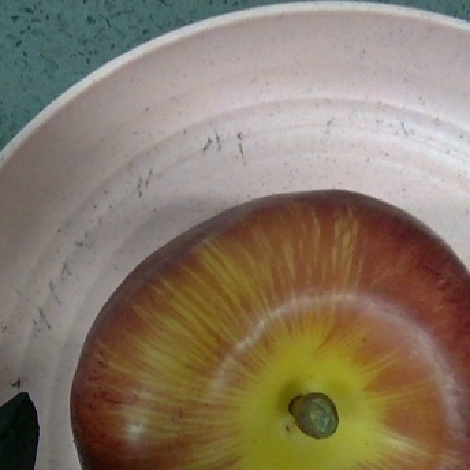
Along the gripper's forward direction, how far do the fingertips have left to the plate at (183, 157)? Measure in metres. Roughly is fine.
0.07

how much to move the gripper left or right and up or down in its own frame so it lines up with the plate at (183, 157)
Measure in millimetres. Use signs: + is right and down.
[-17, -29]

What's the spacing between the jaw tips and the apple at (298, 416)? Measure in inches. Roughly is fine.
1

